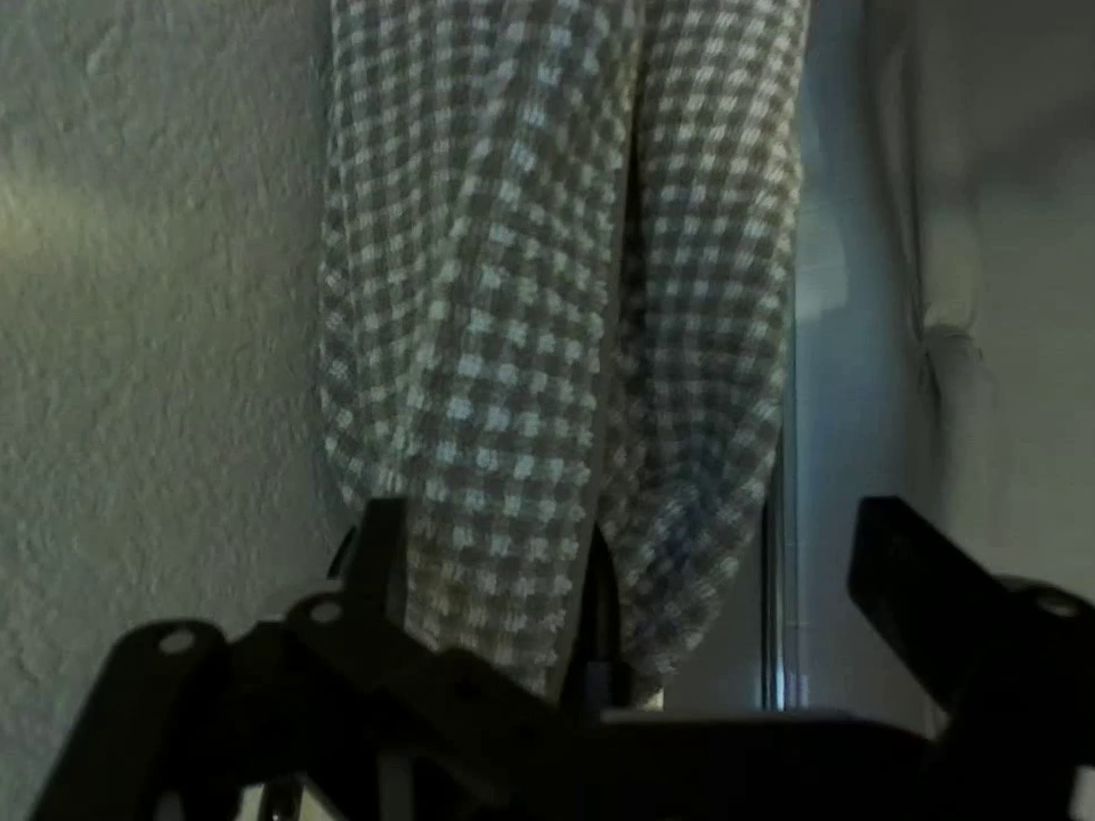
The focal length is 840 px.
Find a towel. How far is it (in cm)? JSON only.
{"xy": [556, 385], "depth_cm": 18.7}
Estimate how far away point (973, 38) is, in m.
1.049
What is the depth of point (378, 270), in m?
0.207
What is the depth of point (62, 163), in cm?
18.5
